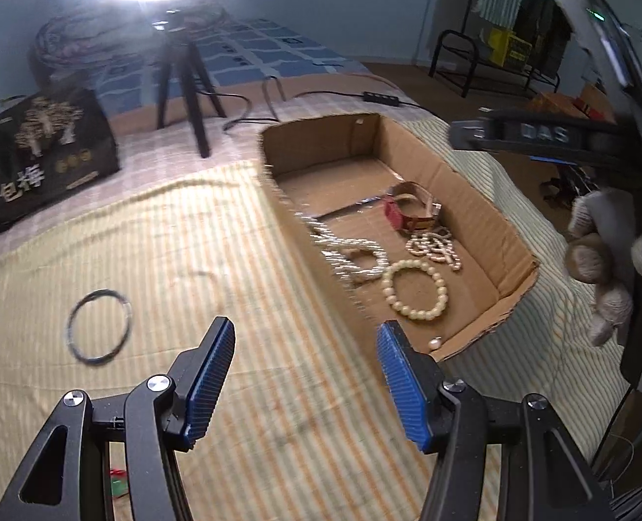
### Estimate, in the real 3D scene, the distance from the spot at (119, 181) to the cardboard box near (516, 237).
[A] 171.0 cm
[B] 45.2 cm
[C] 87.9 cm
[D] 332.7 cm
[B]

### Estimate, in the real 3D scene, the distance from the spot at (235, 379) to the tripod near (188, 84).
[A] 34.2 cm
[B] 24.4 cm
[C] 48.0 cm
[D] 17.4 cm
[A]

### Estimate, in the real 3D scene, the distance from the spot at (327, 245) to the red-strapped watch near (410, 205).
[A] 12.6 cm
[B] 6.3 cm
[A]

